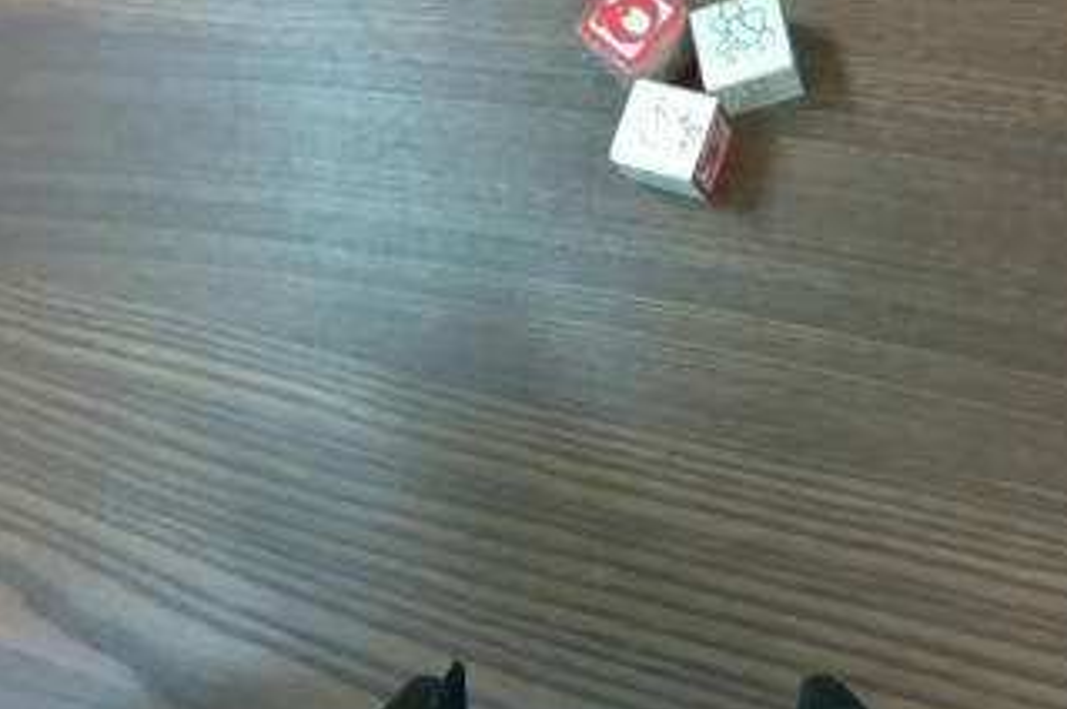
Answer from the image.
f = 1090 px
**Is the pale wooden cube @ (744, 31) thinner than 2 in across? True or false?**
True.

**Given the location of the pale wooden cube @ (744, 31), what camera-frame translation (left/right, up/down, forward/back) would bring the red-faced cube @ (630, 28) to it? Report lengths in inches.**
1.5 in to the right, then 0.2 in down, then 0.5 in back.

